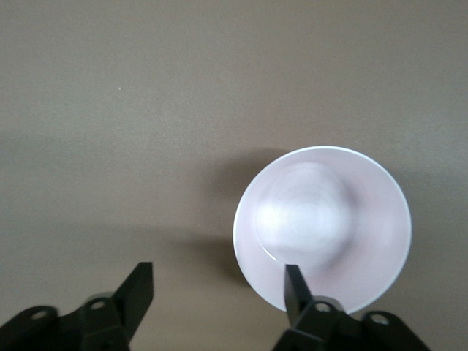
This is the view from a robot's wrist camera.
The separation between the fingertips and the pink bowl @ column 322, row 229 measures one hundred ten millimetres.
